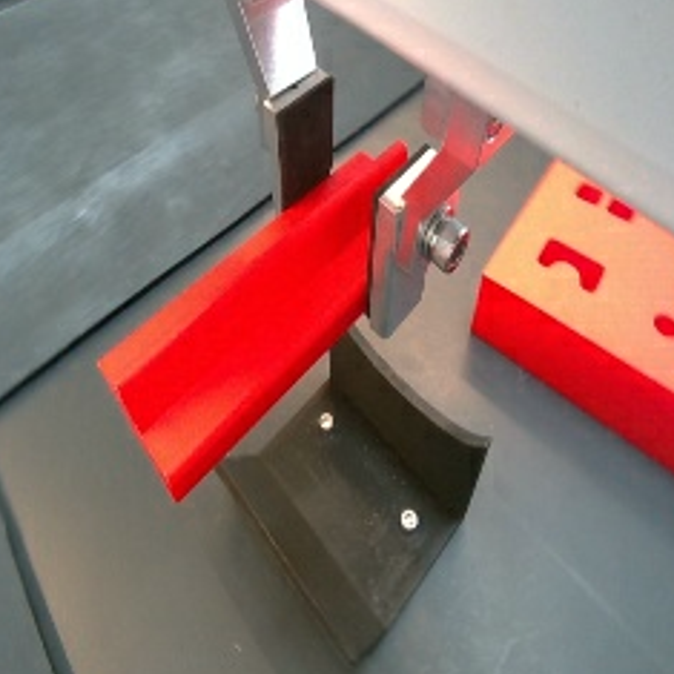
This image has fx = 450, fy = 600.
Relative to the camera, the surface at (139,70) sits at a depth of 15.6 inches.
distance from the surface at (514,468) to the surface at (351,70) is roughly 14.3 inches
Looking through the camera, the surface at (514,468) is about 11.9 inches away.
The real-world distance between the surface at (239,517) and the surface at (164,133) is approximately 10.7 inches.
